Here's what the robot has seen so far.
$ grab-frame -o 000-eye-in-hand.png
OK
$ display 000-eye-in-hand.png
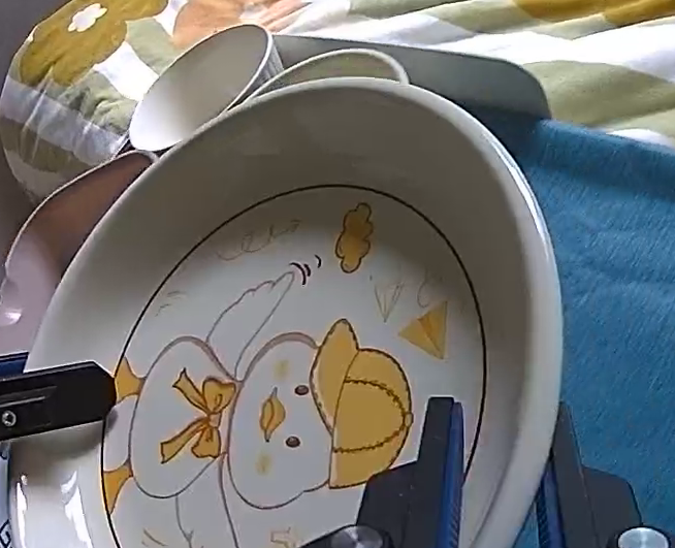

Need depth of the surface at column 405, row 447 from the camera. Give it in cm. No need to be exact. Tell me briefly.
14 centimeters, roughly.

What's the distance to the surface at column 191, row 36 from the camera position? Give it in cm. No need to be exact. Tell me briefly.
Looks like 94 centimeters.

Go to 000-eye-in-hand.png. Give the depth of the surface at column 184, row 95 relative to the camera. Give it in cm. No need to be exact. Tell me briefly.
42 centimeters from the camera.

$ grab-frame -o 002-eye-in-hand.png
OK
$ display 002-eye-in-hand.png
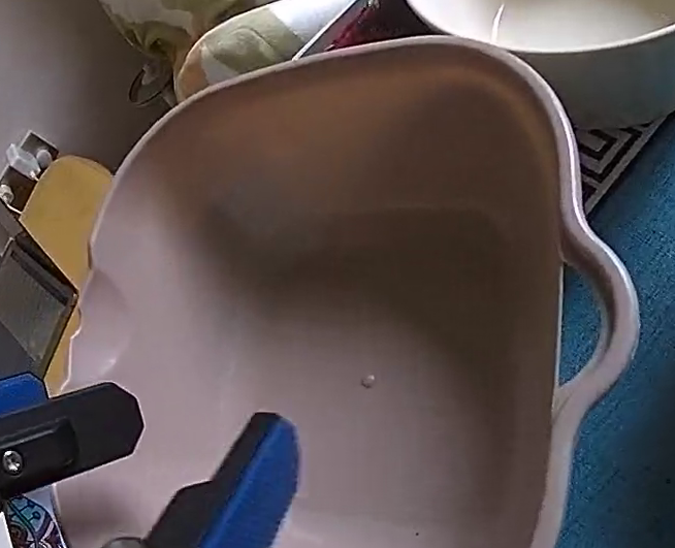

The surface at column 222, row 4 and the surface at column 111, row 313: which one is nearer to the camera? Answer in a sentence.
The surface at column 111, row 313 is nearer the lens.

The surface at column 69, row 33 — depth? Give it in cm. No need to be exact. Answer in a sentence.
The camera is 104 centimeters from the surface at column 69, row 33.

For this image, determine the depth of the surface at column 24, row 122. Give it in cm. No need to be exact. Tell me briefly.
107 centimeters from the camera.

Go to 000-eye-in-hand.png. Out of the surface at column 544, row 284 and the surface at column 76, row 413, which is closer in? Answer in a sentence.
That would be the surface at column 544, row 284.

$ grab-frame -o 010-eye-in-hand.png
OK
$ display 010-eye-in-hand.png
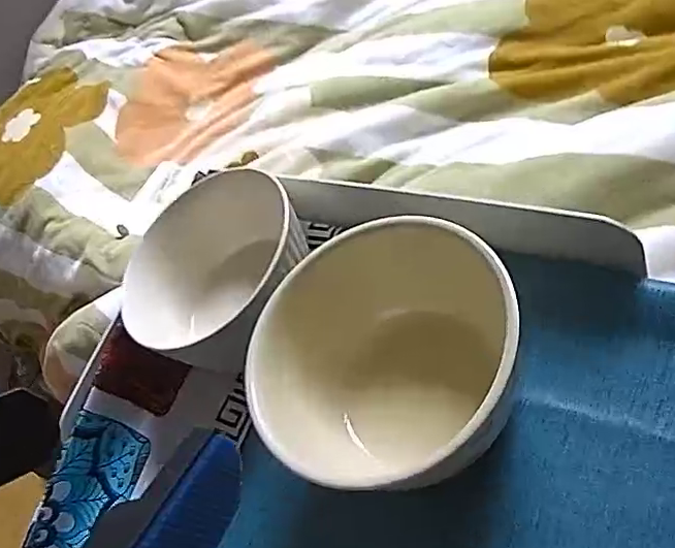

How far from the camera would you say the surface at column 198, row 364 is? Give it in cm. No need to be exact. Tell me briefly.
About 32 centimeters.

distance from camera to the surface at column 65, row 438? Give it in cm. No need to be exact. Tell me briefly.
35 centimeters, roughly.

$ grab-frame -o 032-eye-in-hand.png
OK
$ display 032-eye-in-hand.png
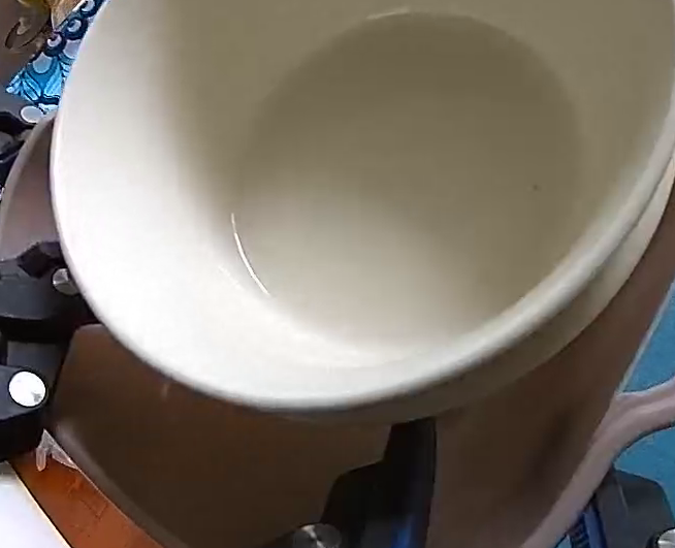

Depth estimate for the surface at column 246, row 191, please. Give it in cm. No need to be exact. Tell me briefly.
Roughly 14 centimeters from the viewpoint.

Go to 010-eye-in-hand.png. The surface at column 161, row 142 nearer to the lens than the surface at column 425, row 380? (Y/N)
N

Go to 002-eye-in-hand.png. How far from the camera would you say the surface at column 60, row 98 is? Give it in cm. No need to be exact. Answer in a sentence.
The surface at column 60, row 98 sits about 109 centimeters away.

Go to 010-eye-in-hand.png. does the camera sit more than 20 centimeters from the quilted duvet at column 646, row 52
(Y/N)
Y

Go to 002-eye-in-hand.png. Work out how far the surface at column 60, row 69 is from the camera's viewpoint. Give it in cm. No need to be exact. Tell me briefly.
About 106 centimeters.

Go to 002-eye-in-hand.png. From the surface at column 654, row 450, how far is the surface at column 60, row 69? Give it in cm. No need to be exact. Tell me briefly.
roughly 118 centimeters

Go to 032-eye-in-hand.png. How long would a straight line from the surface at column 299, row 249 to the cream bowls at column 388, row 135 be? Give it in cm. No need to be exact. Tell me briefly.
roughly 3 centimeters

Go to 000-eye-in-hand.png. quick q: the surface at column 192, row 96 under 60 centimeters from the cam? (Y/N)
Y

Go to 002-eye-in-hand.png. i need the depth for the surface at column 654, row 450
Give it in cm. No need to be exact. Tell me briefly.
Depth: 14 centimeters.

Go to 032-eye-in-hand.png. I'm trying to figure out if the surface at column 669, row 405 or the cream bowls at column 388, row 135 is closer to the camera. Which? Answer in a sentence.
The surface at column 669, row 405 sits closer.

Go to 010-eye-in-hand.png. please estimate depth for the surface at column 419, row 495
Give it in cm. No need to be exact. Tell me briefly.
Roughly 26 centimeters.

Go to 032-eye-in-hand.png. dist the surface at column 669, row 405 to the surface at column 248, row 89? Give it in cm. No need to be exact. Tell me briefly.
Just about 11 centimeters.

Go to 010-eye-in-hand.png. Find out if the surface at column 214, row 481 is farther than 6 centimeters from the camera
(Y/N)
Y

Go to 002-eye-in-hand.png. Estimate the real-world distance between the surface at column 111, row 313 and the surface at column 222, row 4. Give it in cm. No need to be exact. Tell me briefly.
Looks like 59 centimeters.

